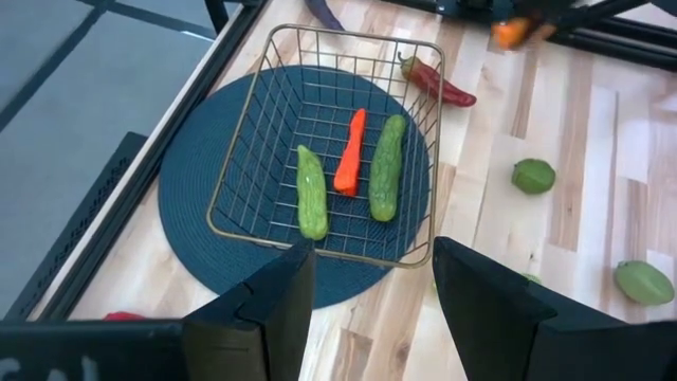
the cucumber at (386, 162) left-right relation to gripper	right
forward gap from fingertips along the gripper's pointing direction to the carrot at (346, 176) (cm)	34.2
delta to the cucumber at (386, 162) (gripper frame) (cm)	right 4.8, down 6.0, forward 34.6
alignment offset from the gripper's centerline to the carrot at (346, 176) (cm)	left 0.5, down 7.8
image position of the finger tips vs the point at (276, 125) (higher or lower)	lower
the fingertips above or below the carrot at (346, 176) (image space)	below
